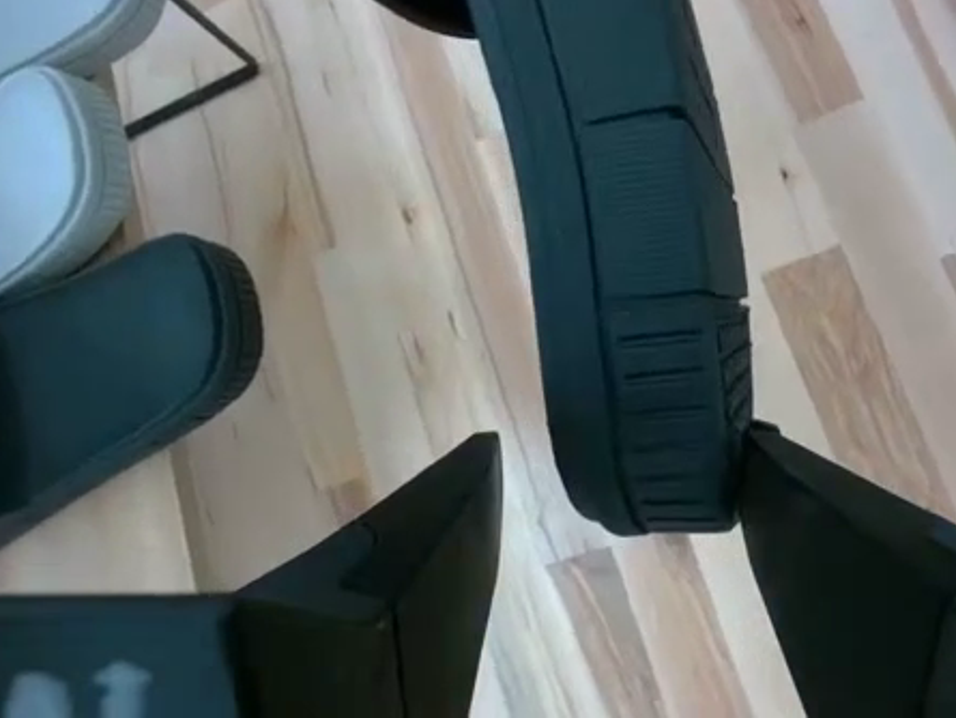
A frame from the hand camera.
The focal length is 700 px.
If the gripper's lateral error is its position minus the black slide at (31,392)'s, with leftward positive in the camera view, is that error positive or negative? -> Negative
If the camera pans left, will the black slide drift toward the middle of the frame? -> Yes
